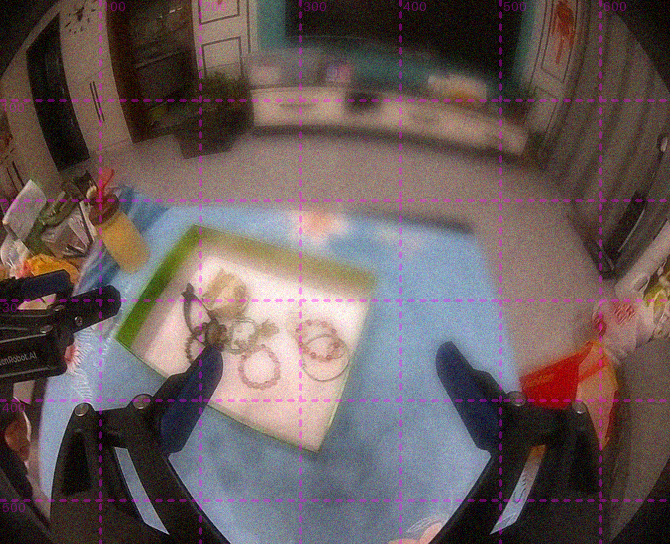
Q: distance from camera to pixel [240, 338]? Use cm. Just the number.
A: 31.5
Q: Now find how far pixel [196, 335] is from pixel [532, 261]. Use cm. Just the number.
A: 141.7
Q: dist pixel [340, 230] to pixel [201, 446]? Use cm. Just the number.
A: 39.1
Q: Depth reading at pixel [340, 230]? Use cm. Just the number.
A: 43.9
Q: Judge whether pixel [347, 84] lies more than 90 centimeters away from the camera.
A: Yes
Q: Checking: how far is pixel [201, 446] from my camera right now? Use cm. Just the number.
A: 22.7
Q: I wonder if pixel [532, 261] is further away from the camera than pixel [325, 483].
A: Yes
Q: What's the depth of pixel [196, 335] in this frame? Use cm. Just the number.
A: 31.1
